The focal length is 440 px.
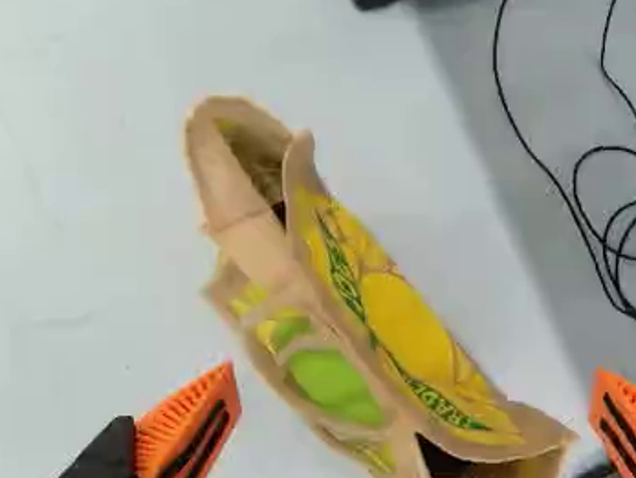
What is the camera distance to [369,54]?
726 mm

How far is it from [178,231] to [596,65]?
29.53 inches

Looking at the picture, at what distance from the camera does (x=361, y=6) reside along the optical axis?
73.7 centimetres

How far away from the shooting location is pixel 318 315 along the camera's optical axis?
1.247ft

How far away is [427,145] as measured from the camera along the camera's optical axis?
27.70 inches

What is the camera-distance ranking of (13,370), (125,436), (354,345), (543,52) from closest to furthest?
1. (125,436)
2. (354,345)
3. (13,370)
4. (543,52)

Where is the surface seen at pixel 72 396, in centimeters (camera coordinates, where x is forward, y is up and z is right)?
(63.9, -21.2, -31.8)

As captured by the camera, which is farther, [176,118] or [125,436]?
[176,118]

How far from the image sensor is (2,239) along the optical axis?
0.673 m

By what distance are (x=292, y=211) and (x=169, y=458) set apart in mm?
268

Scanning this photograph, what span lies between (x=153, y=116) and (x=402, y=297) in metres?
0.437

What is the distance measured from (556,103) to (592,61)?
0.115 m

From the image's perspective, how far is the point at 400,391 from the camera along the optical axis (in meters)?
0.369

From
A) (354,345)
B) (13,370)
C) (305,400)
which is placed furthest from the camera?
(13,370)

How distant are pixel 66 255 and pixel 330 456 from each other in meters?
0.454

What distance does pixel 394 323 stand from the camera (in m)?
0.531

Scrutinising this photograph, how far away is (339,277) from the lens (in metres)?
0.465

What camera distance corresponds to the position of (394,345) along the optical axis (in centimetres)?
51.1

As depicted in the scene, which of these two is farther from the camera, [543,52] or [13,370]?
[543,52]

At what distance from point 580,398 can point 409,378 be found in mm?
407

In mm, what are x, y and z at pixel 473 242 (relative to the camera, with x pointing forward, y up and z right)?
(679, -5, 248)

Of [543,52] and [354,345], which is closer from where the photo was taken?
[354,345]

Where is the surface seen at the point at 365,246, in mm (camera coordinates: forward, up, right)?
(571, -11, 61)
